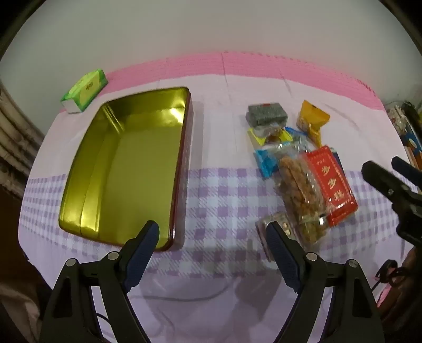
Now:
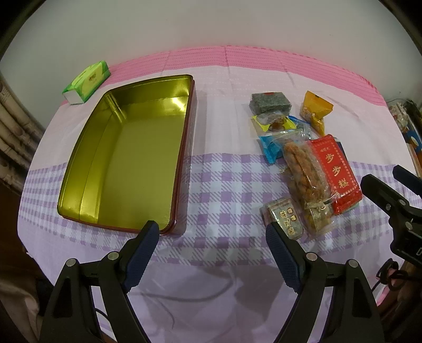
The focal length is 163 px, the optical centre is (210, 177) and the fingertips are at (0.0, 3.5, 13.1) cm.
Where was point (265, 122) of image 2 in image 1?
[262, 135]
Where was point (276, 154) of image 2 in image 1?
[272, 168]
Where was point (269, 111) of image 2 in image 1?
[266, 123]
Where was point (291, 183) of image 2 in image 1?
[286, 197]
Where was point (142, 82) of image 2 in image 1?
[138, 94]
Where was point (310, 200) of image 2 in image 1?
[305, 214]
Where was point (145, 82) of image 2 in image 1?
[141, 94]
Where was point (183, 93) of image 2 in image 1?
[180, 105]
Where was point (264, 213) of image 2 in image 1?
[260, 228]
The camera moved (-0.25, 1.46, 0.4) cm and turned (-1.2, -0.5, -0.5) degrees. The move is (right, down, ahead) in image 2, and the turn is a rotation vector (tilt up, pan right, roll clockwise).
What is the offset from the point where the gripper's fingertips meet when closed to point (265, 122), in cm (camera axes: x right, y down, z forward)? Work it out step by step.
Match in image 1: (262, 135)
Lens distortion: too large to triangulate
Estimated depth: about 21.4 cm
Right of the camera: about 7.9 cm
Down from the camera: about -7.8 cm
From the fingertips = (right, down, depth) - fingertips = (7.9, -7.8, 21.4) - (0.0, 3.5, 13.1) = (7.9, -11.3, 8.3) cm
If I closed now, would that point be between the fingertips? no
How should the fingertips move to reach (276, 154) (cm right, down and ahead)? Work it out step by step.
Match in image 1: (272, 168)
Lens distortion: too large to triangulate
Estimated depth: about 19.6 cm
Right of the camera: about 8.4 cm
Down from the camera: about -2.9 cm
From the fingertips = (right, down, depth) - fingertips = (8.4, -2.9, 19.6) - (0.0, 3.5, 13.1) = (8.4, -6.4, 6.5) cm
If I closed now, would that point be between the fingertips? no
